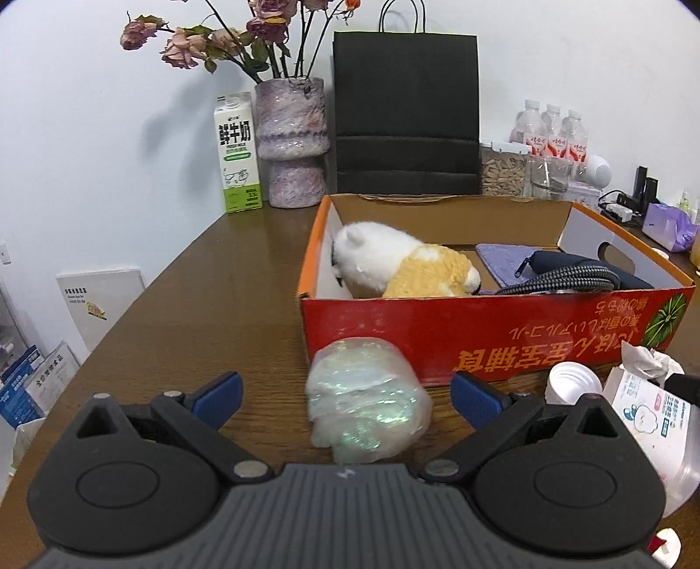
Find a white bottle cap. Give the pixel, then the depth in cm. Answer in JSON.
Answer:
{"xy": [573, 388], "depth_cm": 16.5}

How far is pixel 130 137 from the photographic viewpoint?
1.991 feet

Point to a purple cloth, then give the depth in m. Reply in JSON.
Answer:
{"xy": [503, 263], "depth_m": 0.340}

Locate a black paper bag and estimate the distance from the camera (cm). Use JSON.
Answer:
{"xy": [405, 114], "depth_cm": 49.8}

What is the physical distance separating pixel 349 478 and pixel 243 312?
10.10 inches

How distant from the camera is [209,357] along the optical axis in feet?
0.785

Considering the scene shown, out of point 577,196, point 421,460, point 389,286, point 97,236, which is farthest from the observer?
point 97,236

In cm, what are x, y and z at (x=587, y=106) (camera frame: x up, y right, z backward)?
(44.5, 57.5, -52.4)

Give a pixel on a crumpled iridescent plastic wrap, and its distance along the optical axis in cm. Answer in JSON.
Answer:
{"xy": [365, 412], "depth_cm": 12.7}

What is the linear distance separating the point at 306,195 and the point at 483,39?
1.683 feet

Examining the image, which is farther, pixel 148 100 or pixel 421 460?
pixel 148 100

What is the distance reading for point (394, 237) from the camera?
0.253 m

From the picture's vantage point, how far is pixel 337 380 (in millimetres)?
141

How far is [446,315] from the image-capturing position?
0.165m

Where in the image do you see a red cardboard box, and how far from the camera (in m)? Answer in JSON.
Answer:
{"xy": [525, 333], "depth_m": 0.172}

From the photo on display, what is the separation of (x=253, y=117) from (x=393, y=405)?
58.3 centimetres

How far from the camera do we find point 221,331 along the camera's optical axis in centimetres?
26.9

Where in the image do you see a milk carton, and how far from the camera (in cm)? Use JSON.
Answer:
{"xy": [239, 153], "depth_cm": 54.9}

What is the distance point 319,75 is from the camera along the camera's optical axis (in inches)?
21.68

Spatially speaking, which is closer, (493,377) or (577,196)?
(493,377)

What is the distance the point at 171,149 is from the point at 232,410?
727 millimetres

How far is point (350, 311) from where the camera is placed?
0.165 metres

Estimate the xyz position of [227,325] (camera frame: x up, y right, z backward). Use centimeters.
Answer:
(-2.9, -10.7, -27.7)
